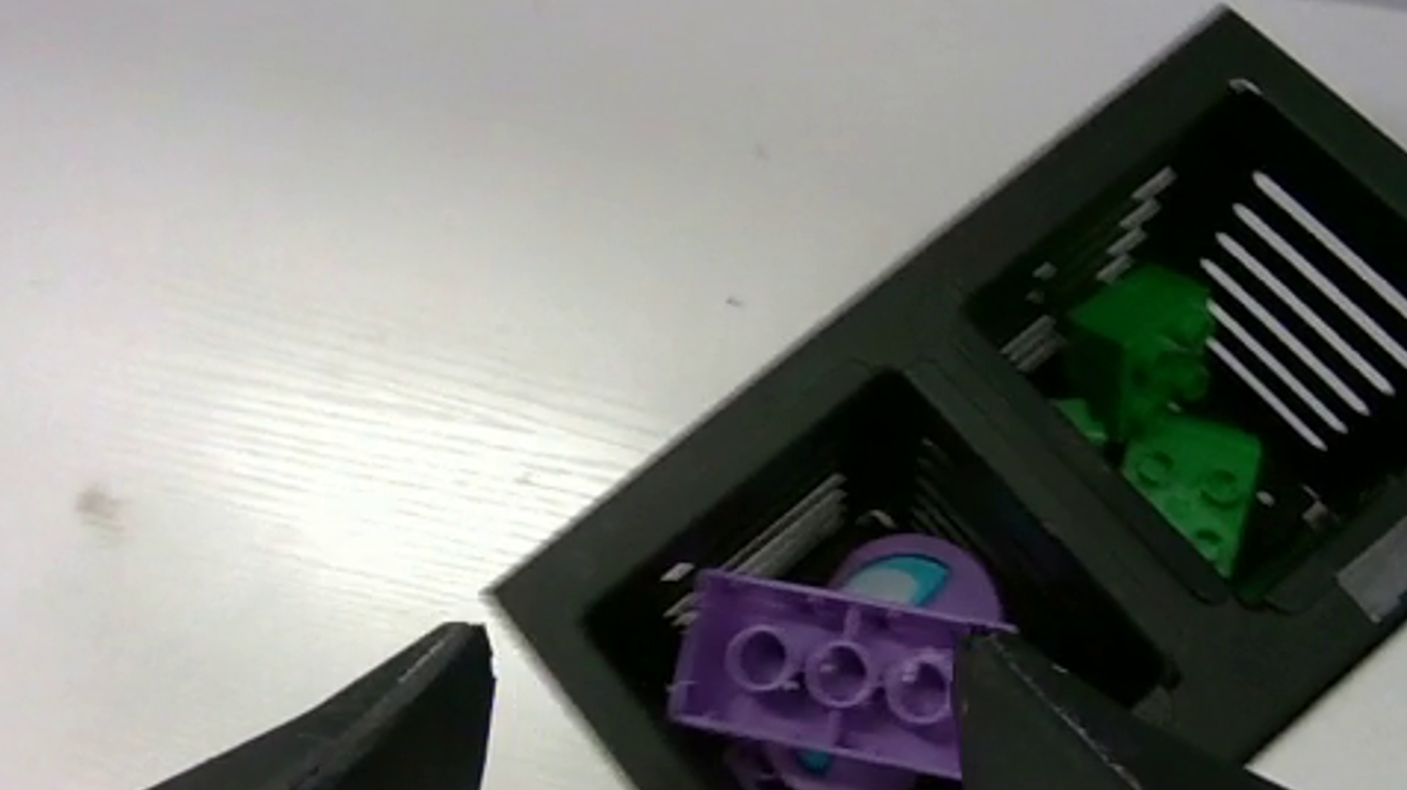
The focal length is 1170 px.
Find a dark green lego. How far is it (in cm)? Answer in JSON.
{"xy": [1143, 331], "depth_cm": 27.7}
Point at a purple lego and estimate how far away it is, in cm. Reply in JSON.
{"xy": [827, 676], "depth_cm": 23.1}
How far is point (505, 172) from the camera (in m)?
0.388
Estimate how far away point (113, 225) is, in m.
0.399
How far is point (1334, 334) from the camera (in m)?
0.254
